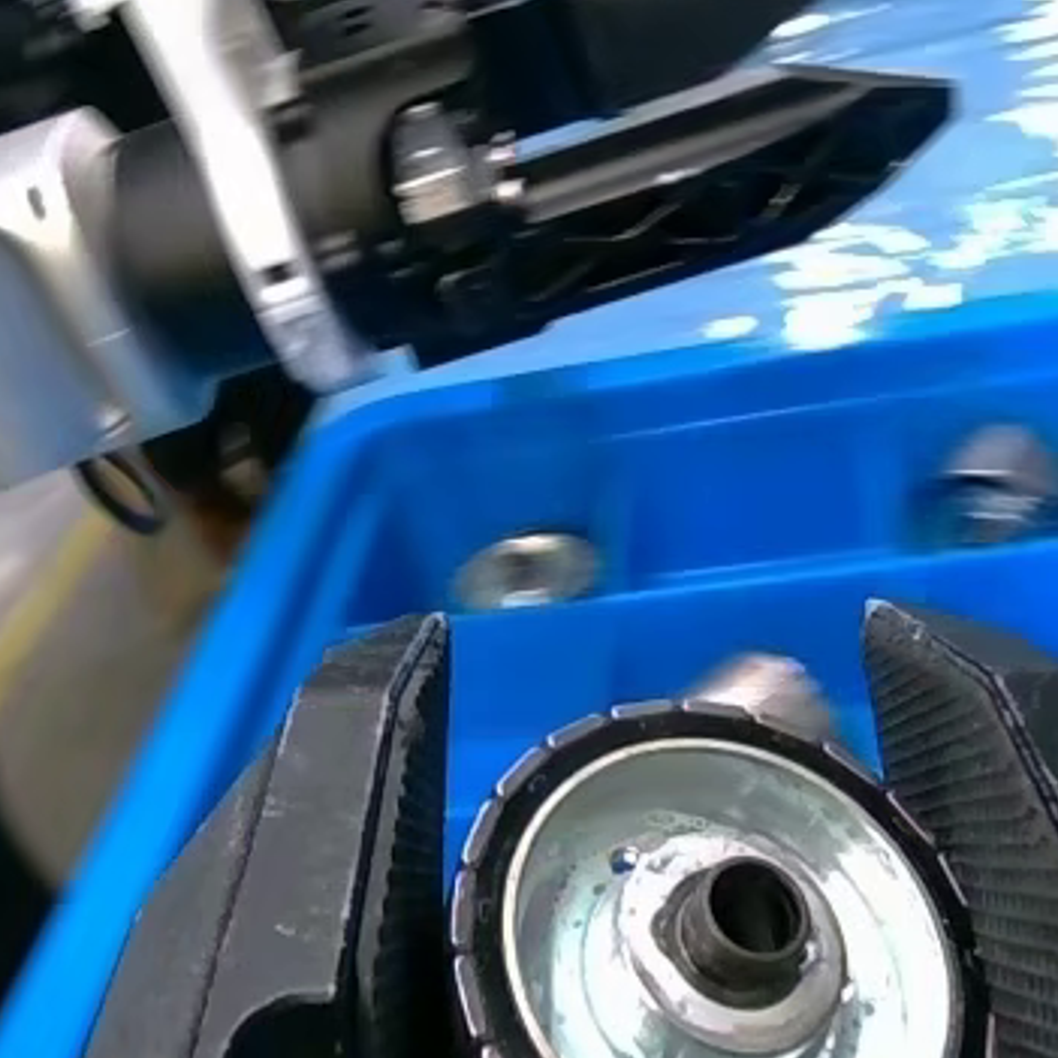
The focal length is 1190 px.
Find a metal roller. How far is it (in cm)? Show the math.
Position in the image: (730, 1038)
Endpoints: (453, 979), (975, 971)
Size in pixels = √((975 − 453)² + (979 − 971)²) = 522 px
Physical size ≈ 3.3 cm
Distance from the camera = focal length × physical size ÷ size in pixels = 1190 × 3.3 ÷ 522 = 7.5 cm
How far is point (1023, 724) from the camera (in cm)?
7.4
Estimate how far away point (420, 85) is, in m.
0.18
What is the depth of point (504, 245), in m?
0.18
